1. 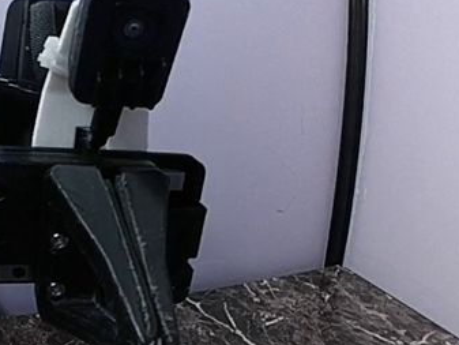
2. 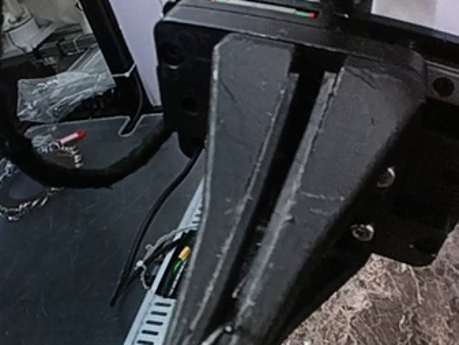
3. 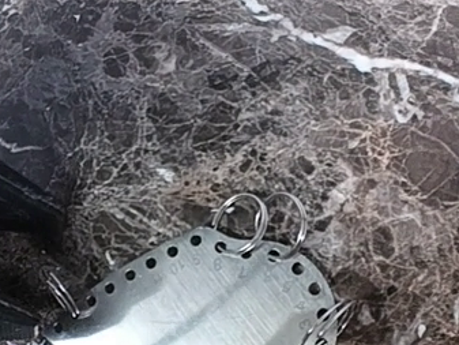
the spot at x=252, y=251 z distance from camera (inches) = 6.3
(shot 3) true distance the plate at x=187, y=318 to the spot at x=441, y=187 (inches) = 3.9
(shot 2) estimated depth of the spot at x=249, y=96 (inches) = 4.0
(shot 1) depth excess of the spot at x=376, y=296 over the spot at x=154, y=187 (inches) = 24.8
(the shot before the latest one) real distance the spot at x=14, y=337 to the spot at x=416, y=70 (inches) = 18.4
